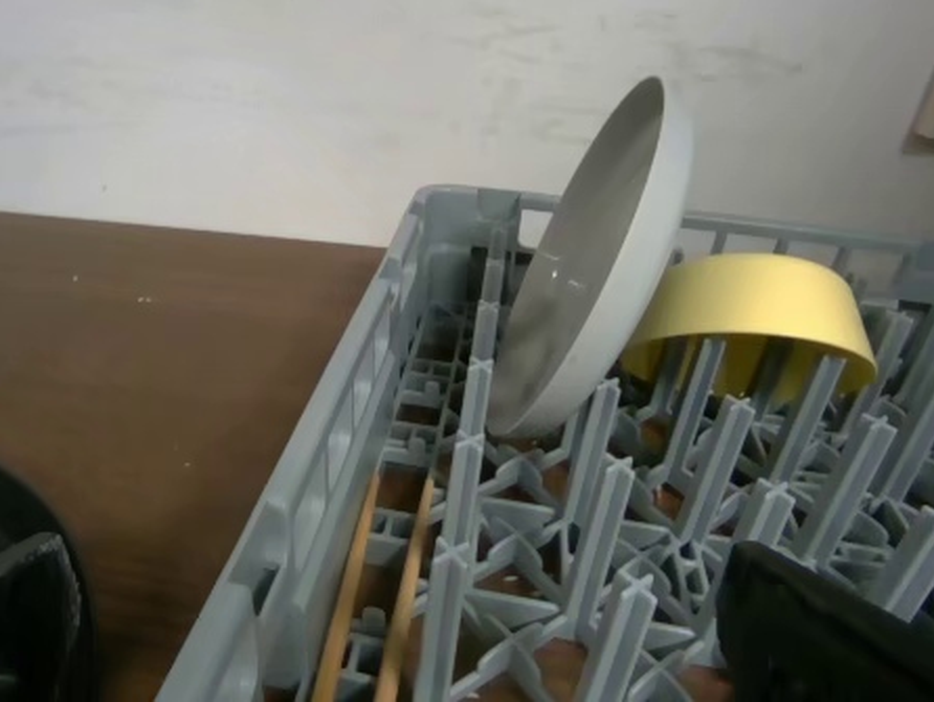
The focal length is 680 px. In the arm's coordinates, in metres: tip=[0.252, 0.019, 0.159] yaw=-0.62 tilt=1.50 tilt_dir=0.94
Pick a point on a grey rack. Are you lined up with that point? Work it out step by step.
Grey rack: at (899, 485)
Spot straight below the gripper: below the image
Gap right in the image: about 0.268 m
Gap up in the image: about 0.199 m
Image right, in the arm's axes = (cos(yaw), sin(yaw)) = (cos(-0.62), sin(-0.62)) = (0.814, -0.581)
Image up, in the arm's axes = (-sin(yaw), cos(yaw)) = (0.581, 0.814)
Move = gap right * image right + gap up * image up = 0.268 * (0.814, -0.581) + 0.199 * (0.581, 0.814) = (0.334, 0.006) m
New position = tip + move = (0.252, 0.019) + (0.334, 0.006) = (0.586, 0.025) m
Distance to move = sqrt(0.334^2 + 0.006^2) = 0.334 m
Lined up (within 0.02 m)? 0.334 >= 0.02, so no
